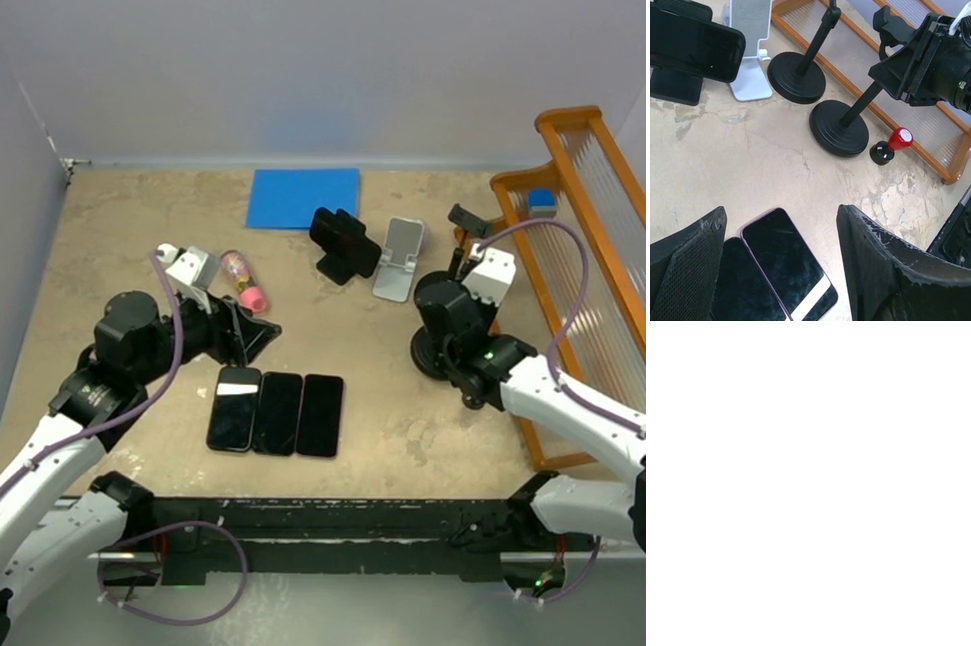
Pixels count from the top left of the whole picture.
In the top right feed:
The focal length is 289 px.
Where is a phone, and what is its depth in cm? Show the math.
Location: (681, 39)
Opposite edges: (670, 67), (683, 16)
Size in the image = √((683 − 670)² + (67 − 16)²) = 53 px
Real size ≈ 6.9 cm
Distance from the camera = focal length × real size ÷ size in the image = 289 × 6.9 ÷ 53 = 37.6 cm
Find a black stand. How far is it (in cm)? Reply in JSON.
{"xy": [674, 86], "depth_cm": 41.5}
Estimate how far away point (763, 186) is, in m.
0.41
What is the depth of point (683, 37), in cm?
35.8
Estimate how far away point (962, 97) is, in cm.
29.1
